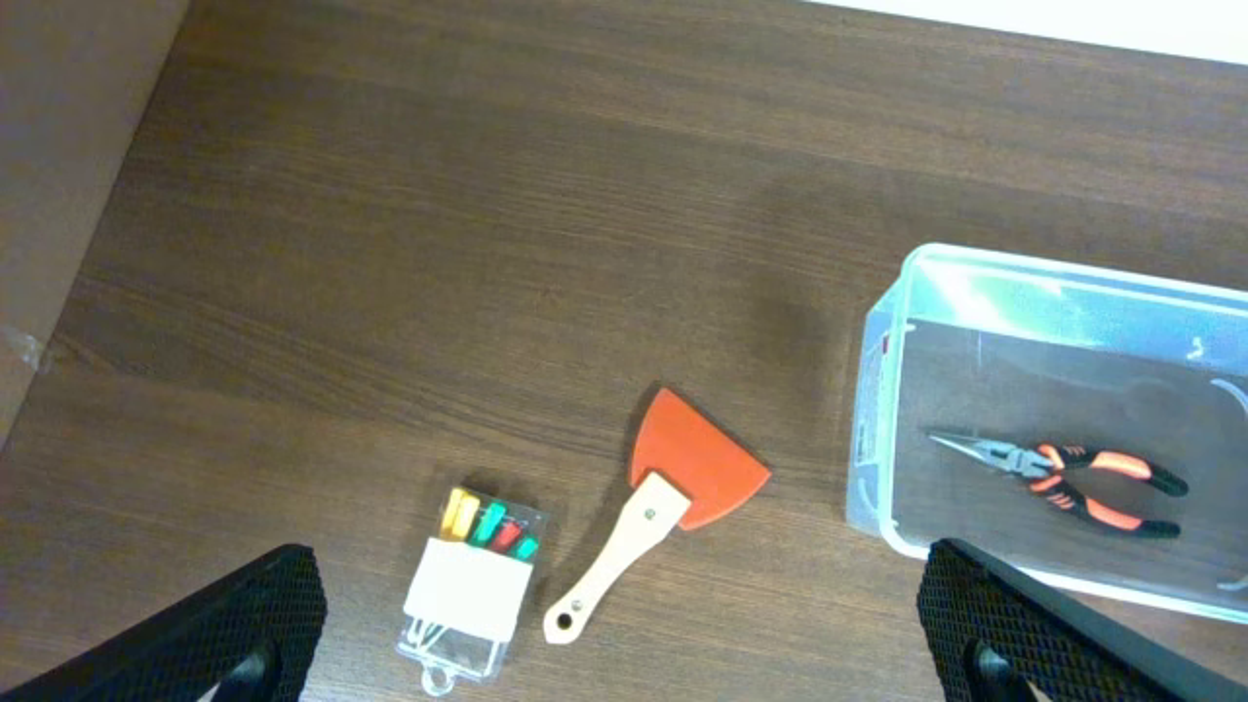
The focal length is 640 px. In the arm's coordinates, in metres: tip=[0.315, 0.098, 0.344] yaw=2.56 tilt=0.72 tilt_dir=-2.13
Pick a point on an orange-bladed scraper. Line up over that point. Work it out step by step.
Orange-bladed scraper: pixel (695, 476)
Going straight down, the gripper lands at: (632, 535)
Error right in the picture ≈ 0.044 m
Error up in the picture ≈ 0.039 m
Picture right, in the arm's axes = (cos(yaw), sin(yaw)) = (cos(2.56), sin(2.56)) = (-0.836, 0.549)
Picture up, in the arm's axes = (-sin(yaw), cos(yaw)) = (-0.549, -0.836)
Move = error right * picture right + error up * picture up = 0.044 * (-0.836, 0.549) + 0.039 * (-0.549, -0.836) = (-0.058, -0.008) m
Target = tip + move = (0.315, 0.098) + (-0.058, -0.008) = (0.257, 0.090) m
Distance to move = sqrt((-0.058)^2 + (-0.008)^2) = 0.059 m
Lined up already (within 0.02 m)? 0.059 >= 0.02, so no
